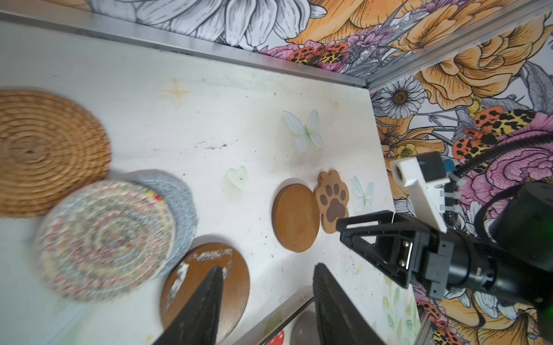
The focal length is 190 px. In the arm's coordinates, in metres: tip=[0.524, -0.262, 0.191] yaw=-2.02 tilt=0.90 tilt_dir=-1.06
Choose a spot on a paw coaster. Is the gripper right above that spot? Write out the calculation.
Paw coaster: at (333, 200)
Where the gripper would land: (180, 241)
Offset right in the picture ≈ 0.300 m
Offset up in the picture ≈ 0.058 m
Picture right, in the arm's axes = (cos(yaw), sin(yaw)) = (cos(-2.02), sin(-2.02)) = (-0.434, -0.901)
Picture up, in the arm's axes = (-sin(yaw), cos(yaw)) = (0.901, -0.434)
Move = offset right × picture right + offset up × picture up = 0.300 × (-0.434, -0.901) + 0.058 × (0.901, -0.434) = (-0.078, -0.295) m
Goal = tip + move = (0.524, -0.262) + (-0.078, -0.295) = (0.446, -0.557) m
Length of the move = √((-0.078)² + (-0.295)²) = 0.305 m
Lined up (within 0.02 m)? 0.305 ≥ 0.02, so no
